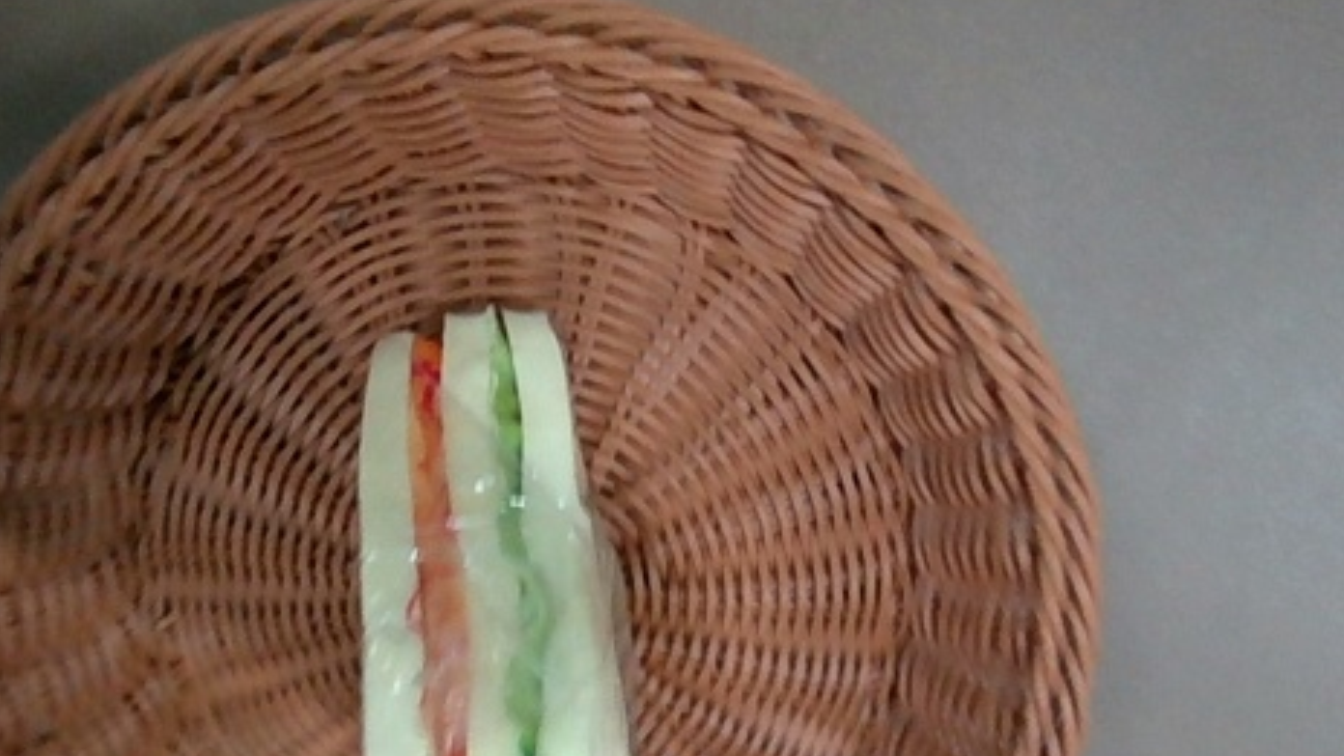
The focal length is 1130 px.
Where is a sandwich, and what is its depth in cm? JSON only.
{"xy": [482, 647], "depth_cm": 21.9}
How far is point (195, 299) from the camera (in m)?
0.29
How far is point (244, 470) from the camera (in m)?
0.30
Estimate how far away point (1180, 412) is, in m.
0.31
